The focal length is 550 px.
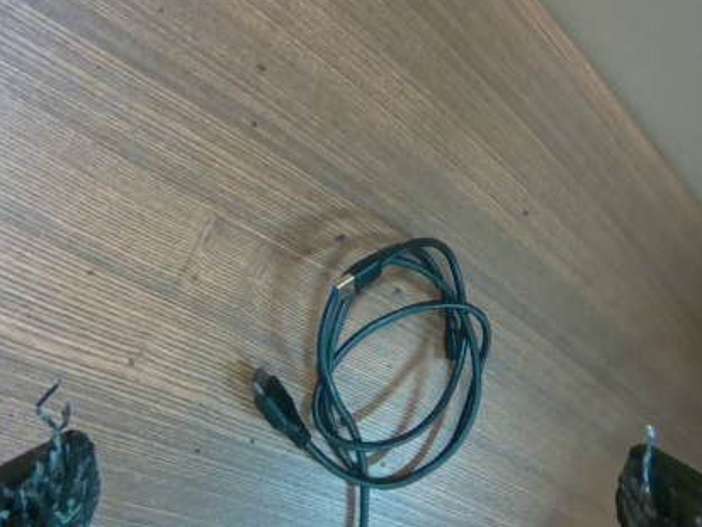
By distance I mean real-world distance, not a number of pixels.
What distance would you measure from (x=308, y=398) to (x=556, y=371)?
0.233m

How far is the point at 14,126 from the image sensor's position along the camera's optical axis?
0.245m

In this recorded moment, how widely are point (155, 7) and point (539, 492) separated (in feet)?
1.432

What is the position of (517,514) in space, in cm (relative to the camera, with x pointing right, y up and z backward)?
(13.2, -19.9, -42.9)

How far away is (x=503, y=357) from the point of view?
0.417 m

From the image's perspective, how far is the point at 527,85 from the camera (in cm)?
42.5

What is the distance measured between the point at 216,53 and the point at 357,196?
4.46 inches

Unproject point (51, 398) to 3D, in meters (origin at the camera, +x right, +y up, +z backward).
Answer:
(-0.137, -0.062, -0.254)

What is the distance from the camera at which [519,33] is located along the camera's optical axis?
0.419m

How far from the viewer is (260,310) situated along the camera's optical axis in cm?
30.9

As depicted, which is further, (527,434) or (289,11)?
(527,434)

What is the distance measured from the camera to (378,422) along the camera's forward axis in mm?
354

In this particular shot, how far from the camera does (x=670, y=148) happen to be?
0.528 m

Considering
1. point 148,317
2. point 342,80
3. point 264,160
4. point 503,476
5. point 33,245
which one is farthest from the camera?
point 503,476

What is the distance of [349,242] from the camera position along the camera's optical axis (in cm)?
34.0

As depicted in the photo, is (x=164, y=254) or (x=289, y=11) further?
(x=289, y=11)

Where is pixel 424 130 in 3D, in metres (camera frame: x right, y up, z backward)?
(0.049, 0.089, -0.370)

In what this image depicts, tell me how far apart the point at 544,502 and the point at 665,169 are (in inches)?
13.45

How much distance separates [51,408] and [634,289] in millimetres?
483

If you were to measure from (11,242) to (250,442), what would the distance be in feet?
0.513

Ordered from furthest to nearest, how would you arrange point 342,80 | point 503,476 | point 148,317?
point 503,476
point 342,80
point 148,317

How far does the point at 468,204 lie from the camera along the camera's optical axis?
0.394 meters

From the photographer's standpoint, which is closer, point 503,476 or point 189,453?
point 189,453
